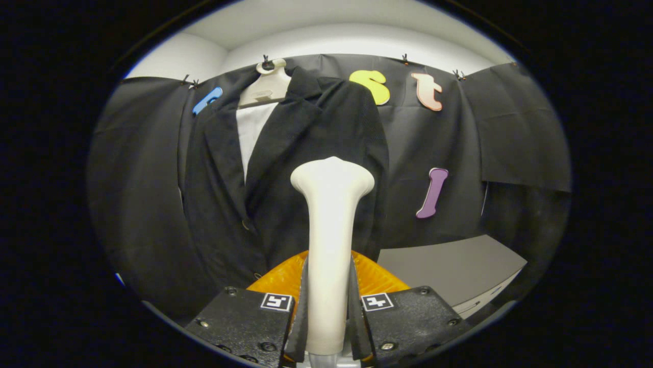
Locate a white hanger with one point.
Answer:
[268, 84]

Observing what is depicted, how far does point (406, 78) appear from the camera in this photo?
0.61 m

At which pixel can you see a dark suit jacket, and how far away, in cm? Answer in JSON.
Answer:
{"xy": [280, 160], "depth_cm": 23.9}

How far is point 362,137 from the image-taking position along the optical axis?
0.25 m

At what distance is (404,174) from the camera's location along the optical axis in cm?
72.0

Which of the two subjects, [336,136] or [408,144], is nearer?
[336,136]

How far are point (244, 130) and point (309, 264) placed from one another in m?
0.27

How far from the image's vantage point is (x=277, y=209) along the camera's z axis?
9.97 inches

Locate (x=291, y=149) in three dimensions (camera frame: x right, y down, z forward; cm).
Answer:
(-5.9, -7.1, 24.0)

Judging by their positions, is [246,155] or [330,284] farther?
[246,155]

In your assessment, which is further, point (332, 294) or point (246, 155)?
point (246, 155)

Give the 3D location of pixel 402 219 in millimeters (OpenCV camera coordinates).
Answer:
(361, 166, 774)

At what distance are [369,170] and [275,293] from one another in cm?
22.4

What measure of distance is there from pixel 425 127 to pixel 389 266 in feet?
2.34

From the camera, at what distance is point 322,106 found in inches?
9.63

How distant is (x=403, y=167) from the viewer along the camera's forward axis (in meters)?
0.71

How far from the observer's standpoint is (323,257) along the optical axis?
4.39 inches

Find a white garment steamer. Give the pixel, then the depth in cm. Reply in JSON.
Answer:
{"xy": [330, 225], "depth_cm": 12.4}

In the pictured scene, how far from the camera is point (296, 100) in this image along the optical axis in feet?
0.76

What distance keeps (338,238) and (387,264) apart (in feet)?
1.24
